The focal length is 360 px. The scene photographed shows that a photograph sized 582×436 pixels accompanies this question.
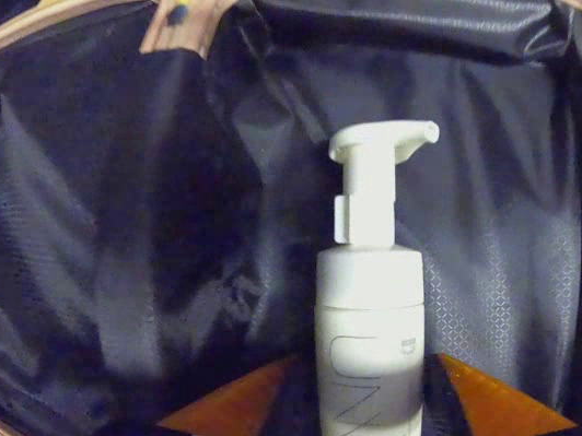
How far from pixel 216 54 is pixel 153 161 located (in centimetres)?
6.6

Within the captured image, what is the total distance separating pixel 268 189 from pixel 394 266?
3.04 inches

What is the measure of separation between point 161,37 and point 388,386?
7.26 inches

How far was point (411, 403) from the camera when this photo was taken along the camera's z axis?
0.104 m

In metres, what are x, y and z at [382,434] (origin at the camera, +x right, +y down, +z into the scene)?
(0.026, 0.087, 0.100)

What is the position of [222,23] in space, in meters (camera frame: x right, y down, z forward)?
(-0.040, -0.105, 0.147)

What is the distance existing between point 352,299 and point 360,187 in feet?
0.139

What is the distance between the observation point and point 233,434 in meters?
0.080

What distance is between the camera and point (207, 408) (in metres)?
0.095

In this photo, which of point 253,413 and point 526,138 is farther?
point 526,138

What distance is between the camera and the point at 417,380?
0.108m

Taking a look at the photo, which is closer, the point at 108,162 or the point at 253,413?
the point at 253,413

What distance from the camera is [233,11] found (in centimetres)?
14.9

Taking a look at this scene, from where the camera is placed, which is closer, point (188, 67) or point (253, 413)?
point (253, 413)

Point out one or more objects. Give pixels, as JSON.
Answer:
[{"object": "open suitcase", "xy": [109, 224]}]

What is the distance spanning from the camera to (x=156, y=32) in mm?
136

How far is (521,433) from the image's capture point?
0.200 feet

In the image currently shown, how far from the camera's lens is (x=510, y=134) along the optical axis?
0.149 metres
